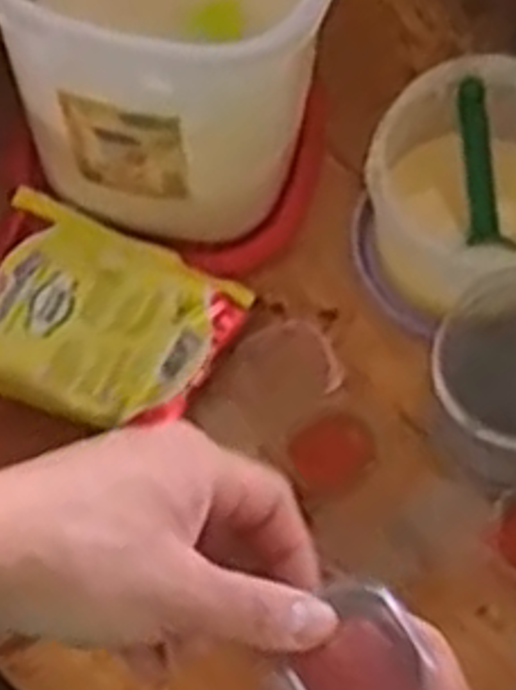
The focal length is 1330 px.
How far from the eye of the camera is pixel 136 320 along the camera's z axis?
703 mm

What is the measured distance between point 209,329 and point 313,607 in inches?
11.52

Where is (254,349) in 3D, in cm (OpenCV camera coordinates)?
(-0.2, 0.3, 72.1)

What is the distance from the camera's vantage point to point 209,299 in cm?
70.9

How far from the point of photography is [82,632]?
38.5 cm

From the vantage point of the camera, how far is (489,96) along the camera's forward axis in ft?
2.31

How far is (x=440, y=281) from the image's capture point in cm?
64.5

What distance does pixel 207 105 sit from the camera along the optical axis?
62.9cm

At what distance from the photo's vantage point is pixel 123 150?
26.21 inches

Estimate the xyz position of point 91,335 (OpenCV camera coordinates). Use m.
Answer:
(-0.087, -0.004, 0.703)

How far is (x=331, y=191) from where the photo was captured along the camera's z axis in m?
0.76

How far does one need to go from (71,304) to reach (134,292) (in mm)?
34

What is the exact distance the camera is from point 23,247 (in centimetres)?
72.2

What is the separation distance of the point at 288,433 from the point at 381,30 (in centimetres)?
27.2

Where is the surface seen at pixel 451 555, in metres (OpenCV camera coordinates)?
(0.099, 0.108, 0.670)

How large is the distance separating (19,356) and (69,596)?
1.087ft

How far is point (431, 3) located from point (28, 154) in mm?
264
